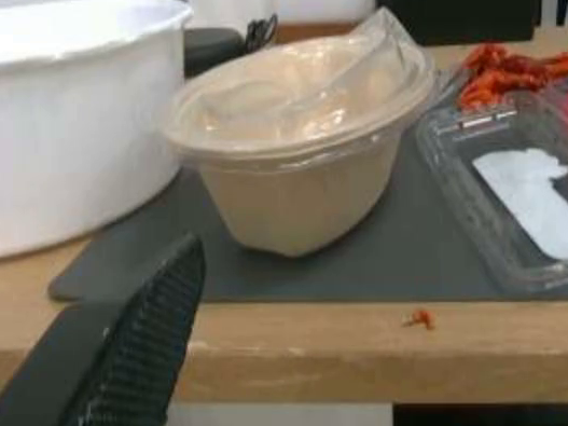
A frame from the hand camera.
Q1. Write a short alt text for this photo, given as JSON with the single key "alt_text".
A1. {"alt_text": "A beige tub with clear film on top sits on a grey mat on a wooden table, between a white round container and a clear plastic tray."}

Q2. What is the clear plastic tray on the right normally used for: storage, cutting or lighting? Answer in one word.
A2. Storage

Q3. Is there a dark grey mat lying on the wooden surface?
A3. Yes, a dark grey mat lies on the wooden surface.

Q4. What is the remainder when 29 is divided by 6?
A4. The remainder is 5, because 6 times 4 is 24 and 29 minus 24 is 5.

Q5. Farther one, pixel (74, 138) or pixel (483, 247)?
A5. pixel (74, 138)

